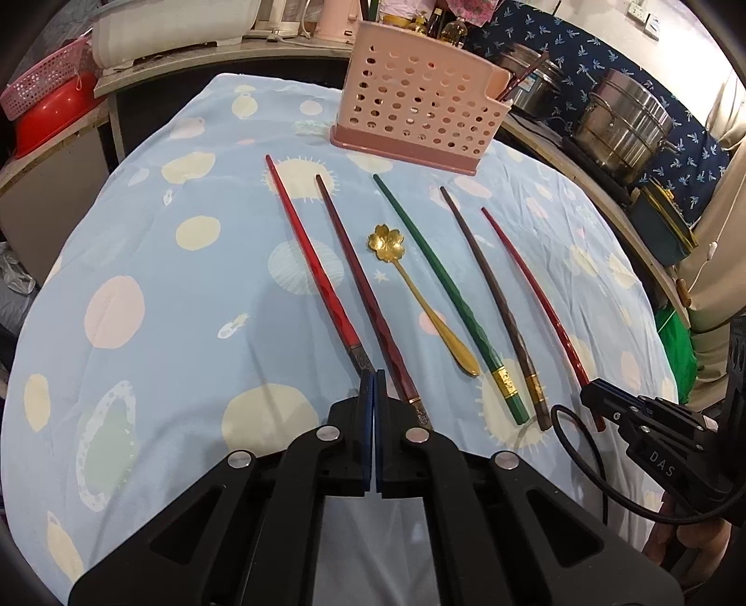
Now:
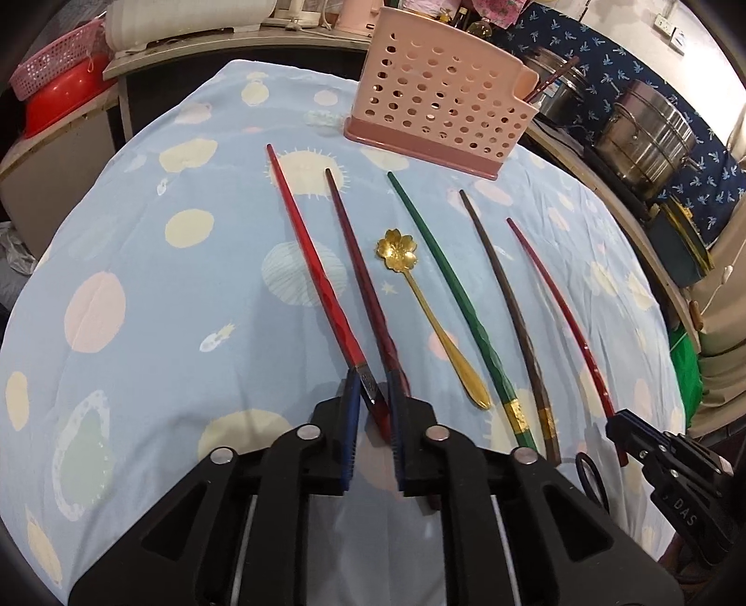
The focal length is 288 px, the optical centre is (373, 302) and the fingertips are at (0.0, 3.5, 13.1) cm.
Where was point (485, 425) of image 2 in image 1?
[476, 390]
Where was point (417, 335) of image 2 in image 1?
[408, 315]
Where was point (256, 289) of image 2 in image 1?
[263, 283]
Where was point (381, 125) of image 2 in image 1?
[364, 131]
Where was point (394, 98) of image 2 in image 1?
[376, 106]
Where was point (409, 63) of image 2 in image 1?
[388, 73]
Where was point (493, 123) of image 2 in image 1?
[468, 123]
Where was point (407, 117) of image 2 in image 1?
[388, 123]
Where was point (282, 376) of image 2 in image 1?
[293, 357]
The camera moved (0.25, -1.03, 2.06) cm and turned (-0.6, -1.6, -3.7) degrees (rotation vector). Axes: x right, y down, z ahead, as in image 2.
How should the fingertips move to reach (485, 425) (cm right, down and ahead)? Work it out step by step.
Same point in image 1: (476, 390)
Lens distortion: too large to triangulate
Depth ≈ 13.4 cm
Right of the camera ≈ 5.9 cm
Down from the camera ≈ 6.5 cm
From the fingertips = (right, down, depth) − fingertips = (5.9, 6.5, 13.4) − (0.0, 3.5, 13.1) = (5.9, 3.0, 0.3) cm
Between the fingers? no
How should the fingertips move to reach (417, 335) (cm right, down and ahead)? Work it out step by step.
Same point in image 1: (408, 315)
Lens distortion: small
Corrected for the turn = (408, 315) rotated by (0.6, 1.6, 3.7) degrees = (415, 315)
Disparity in y = 315 − 335 = -20 px
Pixels from centre = 315 − 302 = 13 px
Depth = (focal length × move down − pixels from centre × move ahead) / disparity = (288 × (-1.03) − 13 × 2.06) / (-20) = (-296.64 − 26.78) / (-20) = -323.42 / (-20) = 16.2 cm
Right of the camera = (x − centre x) × depth / focal length = (417 − 373) × 16.2 / 288 = 2.5 cm
Down from the camera = (y − centre y) × depth / focal length = (335 − 302) × 16.2 / 288 = 1.9 cm
From the fingertips = (right, down, depth) − fingertips = (2.5, 1.9, 16.2) − (0.0, 3.5, 13.1) = (2.5, -1.6, 3.1) cm
Between the fingers? no
